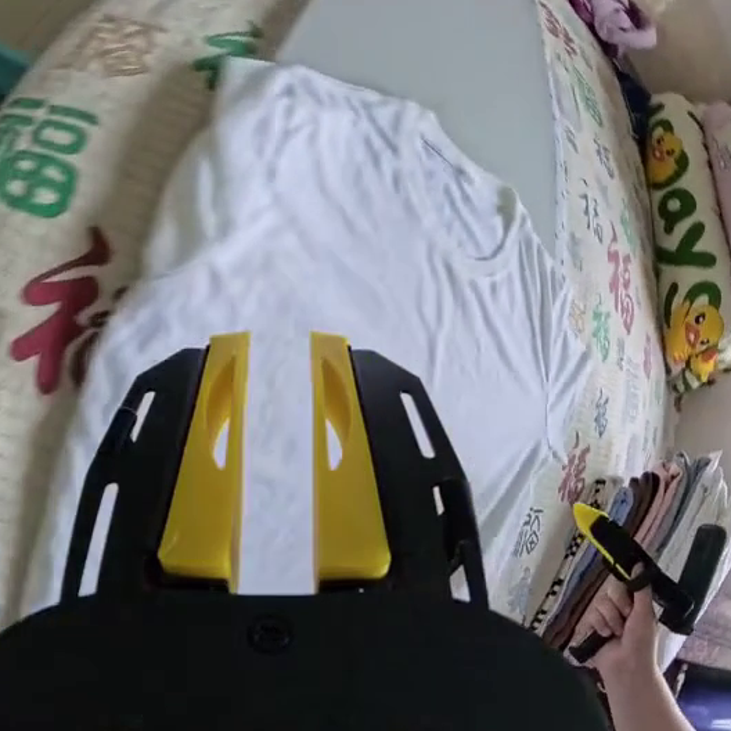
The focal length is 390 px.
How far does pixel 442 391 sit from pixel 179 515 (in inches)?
12.26

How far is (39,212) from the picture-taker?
171 mm

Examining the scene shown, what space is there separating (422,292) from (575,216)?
1.462 ft

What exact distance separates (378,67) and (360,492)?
16.15 inches

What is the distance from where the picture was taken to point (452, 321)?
36.4 cm

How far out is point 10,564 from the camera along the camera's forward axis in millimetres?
155

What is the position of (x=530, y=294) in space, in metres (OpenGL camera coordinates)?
(0.206, 0.083, -0.460)

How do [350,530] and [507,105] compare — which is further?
[507,105]

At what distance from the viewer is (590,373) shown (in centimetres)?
60.9

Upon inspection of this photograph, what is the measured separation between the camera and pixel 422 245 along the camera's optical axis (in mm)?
340

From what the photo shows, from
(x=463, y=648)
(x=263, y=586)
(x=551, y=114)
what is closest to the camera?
(x=463, y=648)

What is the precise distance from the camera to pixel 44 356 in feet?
0.58

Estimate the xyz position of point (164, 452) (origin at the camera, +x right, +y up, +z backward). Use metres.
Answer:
(-0.043, -0.020, -0.075)

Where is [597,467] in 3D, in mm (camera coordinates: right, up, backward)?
(437, -191, -661)

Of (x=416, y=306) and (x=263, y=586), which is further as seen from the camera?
(x=416, y=306)

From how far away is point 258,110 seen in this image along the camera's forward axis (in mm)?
245

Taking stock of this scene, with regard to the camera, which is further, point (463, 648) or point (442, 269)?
point (442, 269)

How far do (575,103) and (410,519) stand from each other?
1006 mm

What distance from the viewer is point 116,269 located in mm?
206

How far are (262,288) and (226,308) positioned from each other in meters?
0.03

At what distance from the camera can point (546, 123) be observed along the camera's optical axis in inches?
22.12

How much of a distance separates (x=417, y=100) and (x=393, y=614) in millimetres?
439

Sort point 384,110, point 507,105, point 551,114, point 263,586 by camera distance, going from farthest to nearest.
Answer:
point 551,114
point 507,105
point 384,110
point 263,586
